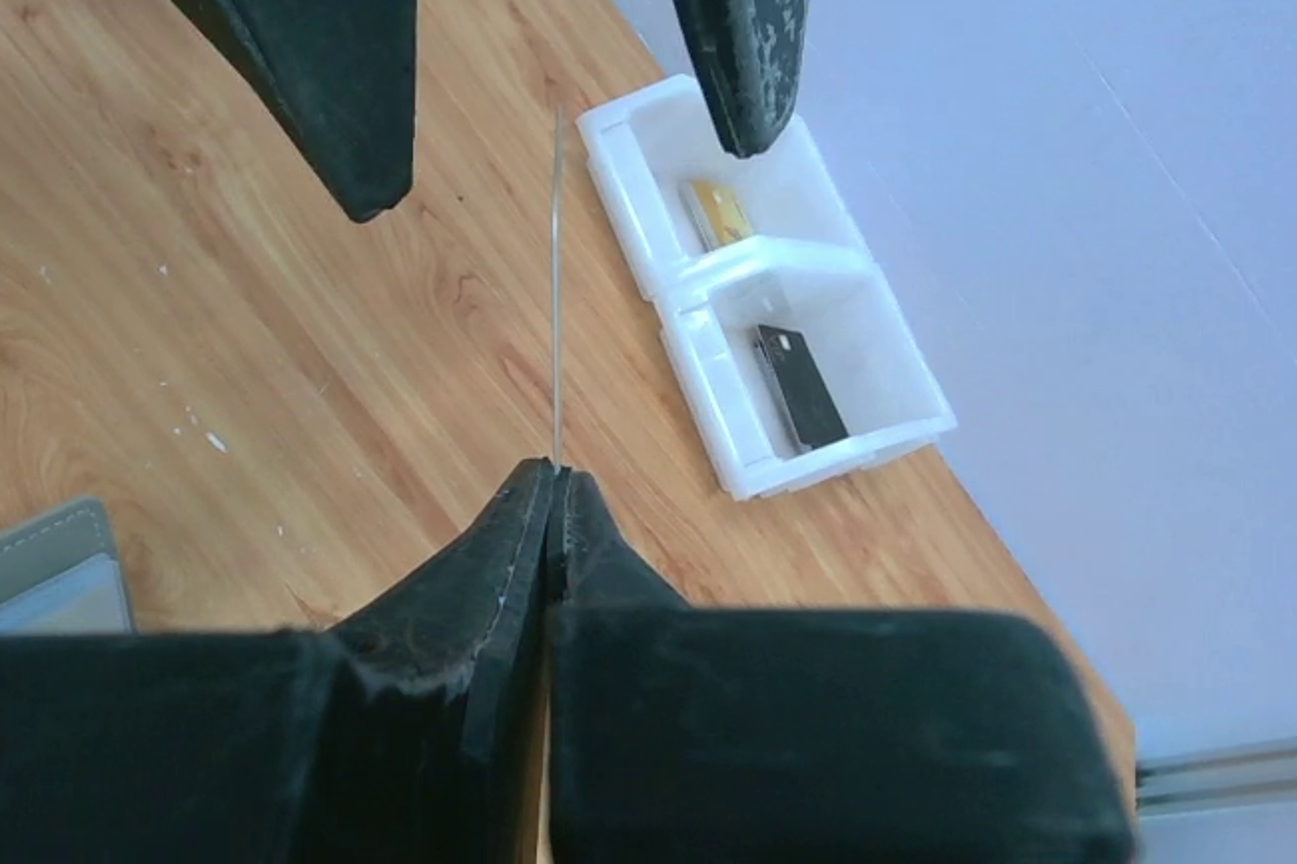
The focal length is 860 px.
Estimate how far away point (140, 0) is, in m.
0.366
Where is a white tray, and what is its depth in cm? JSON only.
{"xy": [793, 280], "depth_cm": 50.7}
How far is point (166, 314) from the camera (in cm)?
30.9
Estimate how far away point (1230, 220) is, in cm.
53.2
